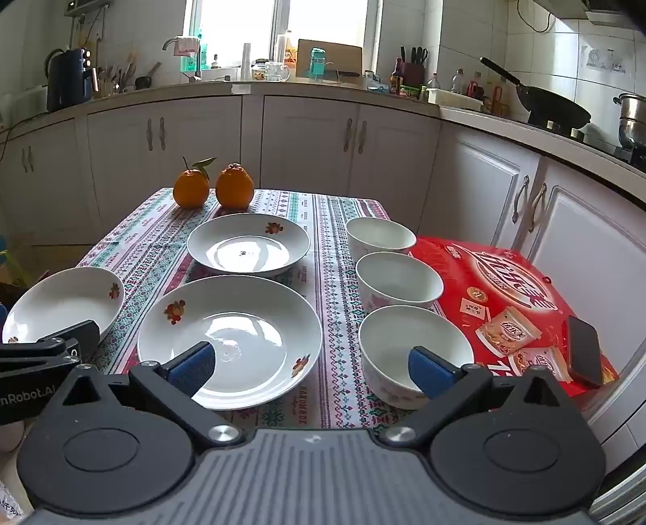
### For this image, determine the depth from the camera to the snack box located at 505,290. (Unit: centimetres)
About 46.6 centimetres

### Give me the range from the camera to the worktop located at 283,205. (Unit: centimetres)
About 64.6 centimetres

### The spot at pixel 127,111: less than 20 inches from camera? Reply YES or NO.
NO

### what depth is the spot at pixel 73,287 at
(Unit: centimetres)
About 31.8 centimetres

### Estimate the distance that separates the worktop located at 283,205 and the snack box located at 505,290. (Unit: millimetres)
About 488 millimetres

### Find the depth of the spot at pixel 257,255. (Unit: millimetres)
About 454 millimetres

